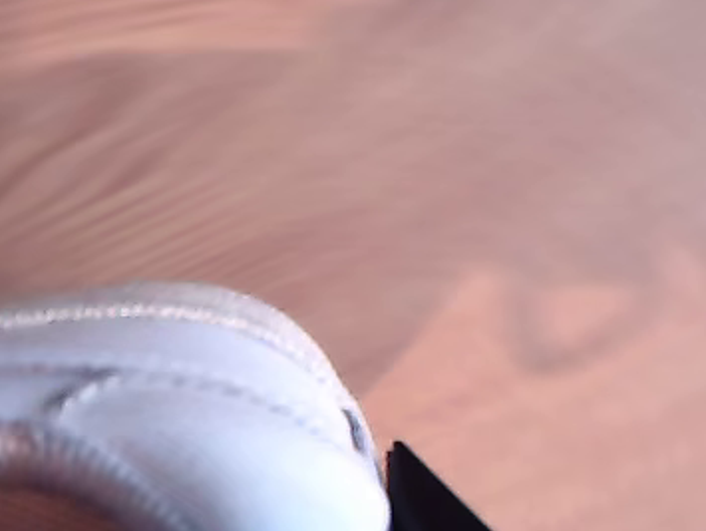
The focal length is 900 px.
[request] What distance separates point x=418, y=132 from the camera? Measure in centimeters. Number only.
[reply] 23.4
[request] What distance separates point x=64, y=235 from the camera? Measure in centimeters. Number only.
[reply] 22.8
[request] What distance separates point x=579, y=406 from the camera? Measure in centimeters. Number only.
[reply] 24.1
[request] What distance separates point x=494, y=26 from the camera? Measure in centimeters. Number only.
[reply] 23.4
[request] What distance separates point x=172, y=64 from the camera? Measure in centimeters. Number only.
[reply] 22.8
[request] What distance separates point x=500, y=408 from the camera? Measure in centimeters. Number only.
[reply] 24.0
